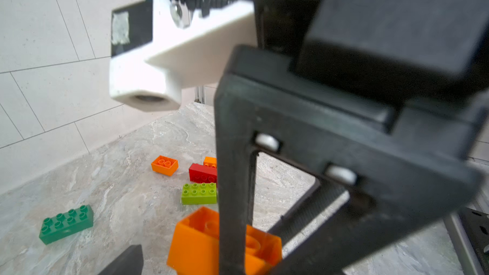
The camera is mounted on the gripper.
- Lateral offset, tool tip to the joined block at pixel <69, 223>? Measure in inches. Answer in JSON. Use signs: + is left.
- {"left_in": 9}
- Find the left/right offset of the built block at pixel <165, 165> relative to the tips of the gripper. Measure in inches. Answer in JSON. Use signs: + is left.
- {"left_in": 5}
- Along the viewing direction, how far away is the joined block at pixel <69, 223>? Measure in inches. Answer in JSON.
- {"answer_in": 11}
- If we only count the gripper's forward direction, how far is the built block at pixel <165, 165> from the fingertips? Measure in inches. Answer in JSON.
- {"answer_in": 10}
